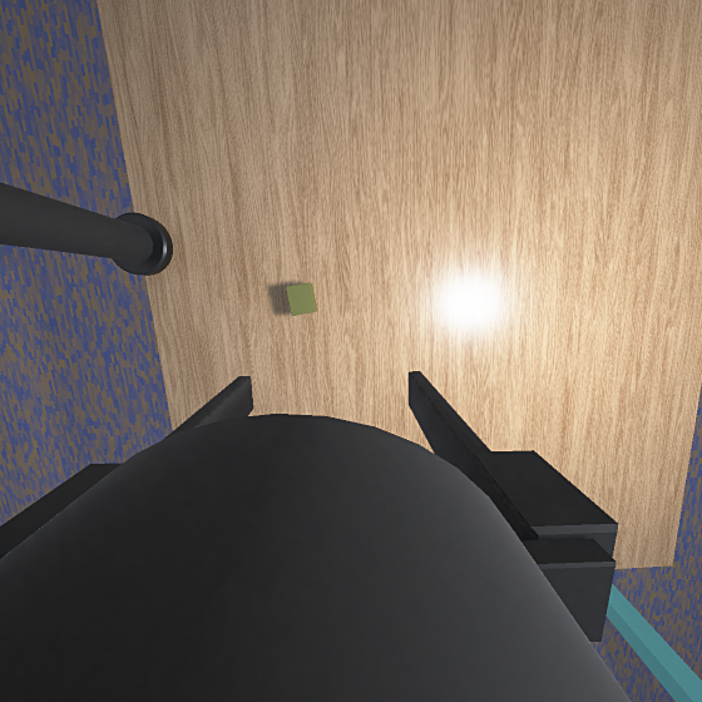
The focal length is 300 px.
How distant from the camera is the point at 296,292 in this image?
45.1 centimetres

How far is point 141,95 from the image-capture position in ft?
1.427

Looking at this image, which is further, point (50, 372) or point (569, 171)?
point (50, 372)

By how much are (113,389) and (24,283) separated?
0.470 m

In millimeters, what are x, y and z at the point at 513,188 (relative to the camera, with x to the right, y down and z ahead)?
(249, -249, 465)

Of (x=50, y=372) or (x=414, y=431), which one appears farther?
(x=50, y=372)

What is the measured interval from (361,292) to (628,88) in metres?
0.486

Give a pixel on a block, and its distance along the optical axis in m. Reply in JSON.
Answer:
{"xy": [301, 298], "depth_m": 0.453}

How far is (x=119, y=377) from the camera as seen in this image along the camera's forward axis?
3.765ft

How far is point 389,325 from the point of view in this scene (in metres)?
0.500

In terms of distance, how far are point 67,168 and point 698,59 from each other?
1.575 m

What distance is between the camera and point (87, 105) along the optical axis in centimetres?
98.2

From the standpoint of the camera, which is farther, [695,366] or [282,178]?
[695,366]

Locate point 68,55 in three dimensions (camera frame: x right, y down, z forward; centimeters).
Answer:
(-89.2, -93.2, 95.6)

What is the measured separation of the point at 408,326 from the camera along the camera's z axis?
50.1cm

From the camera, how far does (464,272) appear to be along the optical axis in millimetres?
487

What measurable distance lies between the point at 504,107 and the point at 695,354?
1.699 ft

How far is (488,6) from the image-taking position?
421mm
